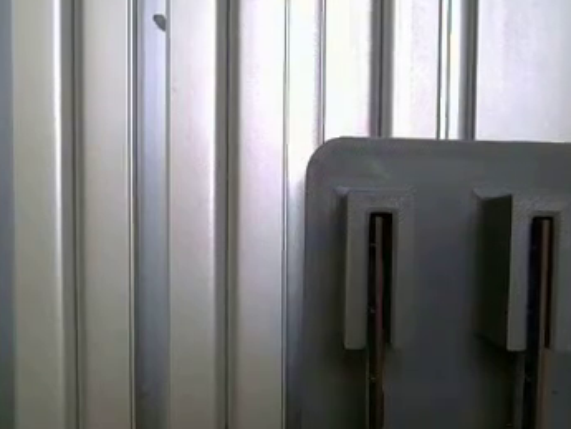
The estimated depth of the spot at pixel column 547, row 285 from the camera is 14.1 centimetres.
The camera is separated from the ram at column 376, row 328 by 15.0 centimetres.
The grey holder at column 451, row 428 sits 16.0 centimetres from the camera.
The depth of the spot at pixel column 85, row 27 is 17.6 centimetres.
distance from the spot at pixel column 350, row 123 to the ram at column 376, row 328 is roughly 5.5 centimetres
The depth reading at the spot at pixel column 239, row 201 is 17.2 centimetres.
